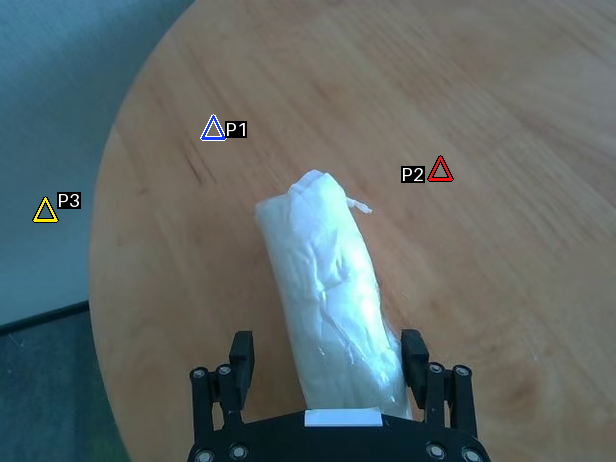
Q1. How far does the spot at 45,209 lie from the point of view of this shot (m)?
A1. 0.608

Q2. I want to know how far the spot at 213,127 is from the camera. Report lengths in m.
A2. 0.257

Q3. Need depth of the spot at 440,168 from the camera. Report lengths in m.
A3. 0.228

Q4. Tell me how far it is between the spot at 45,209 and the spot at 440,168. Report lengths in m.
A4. 0.630

